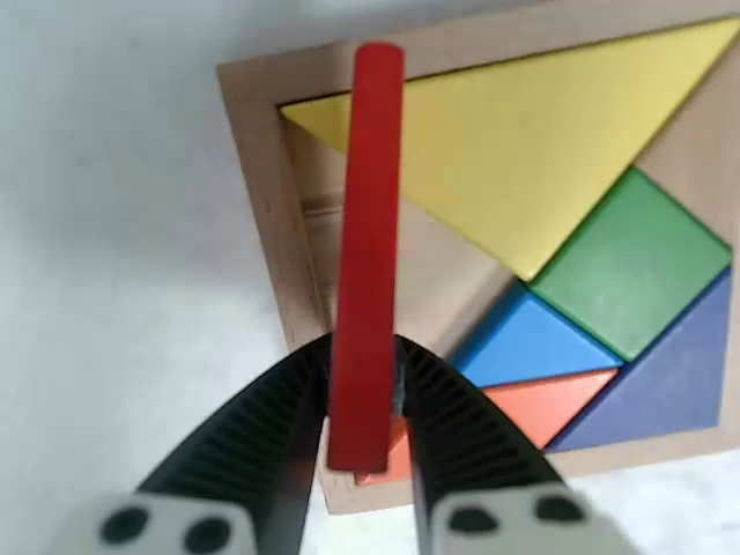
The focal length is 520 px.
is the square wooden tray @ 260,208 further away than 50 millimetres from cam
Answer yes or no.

yes

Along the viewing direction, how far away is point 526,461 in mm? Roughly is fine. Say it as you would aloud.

eighty-seven millimetres

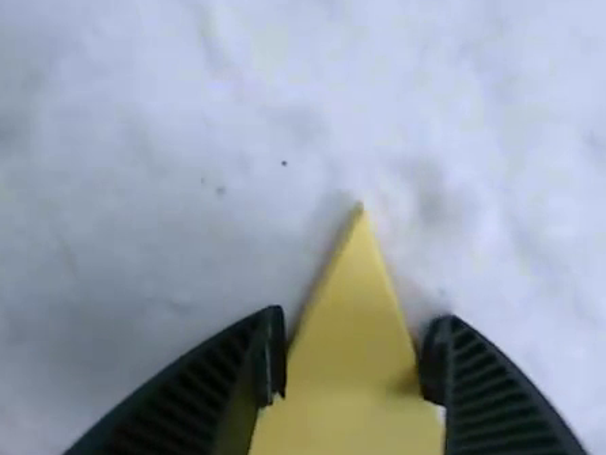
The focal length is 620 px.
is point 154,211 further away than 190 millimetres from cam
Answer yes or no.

no

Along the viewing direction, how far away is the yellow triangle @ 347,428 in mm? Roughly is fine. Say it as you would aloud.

one hundred twenty-eight millimetres

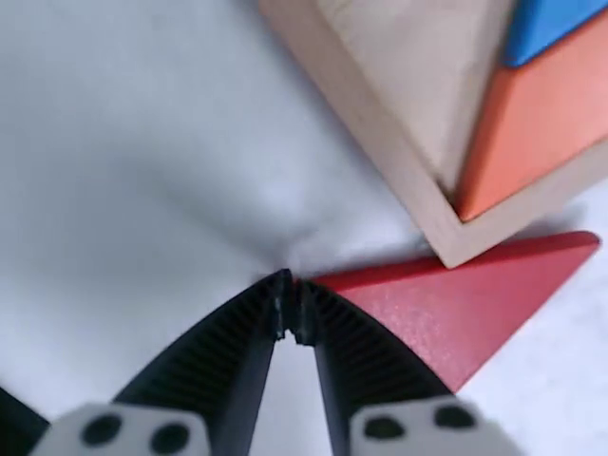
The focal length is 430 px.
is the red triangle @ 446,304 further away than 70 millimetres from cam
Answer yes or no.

yes

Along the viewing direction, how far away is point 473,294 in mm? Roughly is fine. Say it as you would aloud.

one hundred twenty-eight millimetres

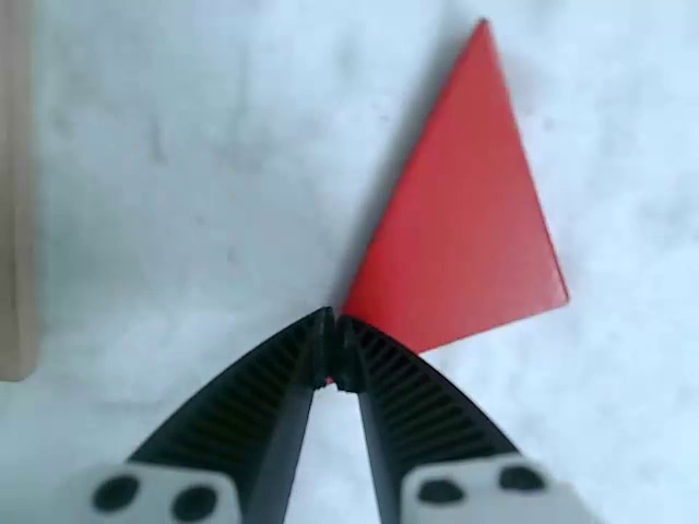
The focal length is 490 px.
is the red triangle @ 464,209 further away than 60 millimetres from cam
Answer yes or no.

yes

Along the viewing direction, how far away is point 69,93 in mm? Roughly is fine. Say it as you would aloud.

one hundred twenty-two millimetres

